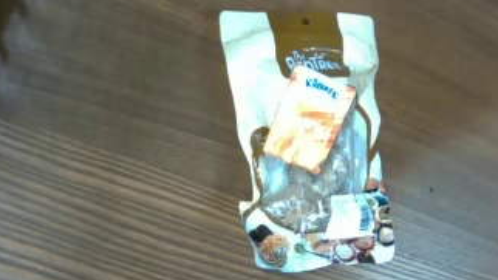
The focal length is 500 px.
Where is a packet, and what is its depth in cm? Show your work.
Pixel: (303, 62)
Edges: (296, 13), (323, 265)
Apparent size = √((323 - 296)² + (265 - 13)²) = 253 px
Real size ≈ 22.1 cm
Depth = focal length × real size / apparent size = 500 × 22.1 / 253 = 43.7 cm
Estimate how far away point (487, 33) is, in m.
0.522
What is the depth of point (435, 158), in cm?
50.2
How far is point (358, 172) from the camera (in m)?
0.444
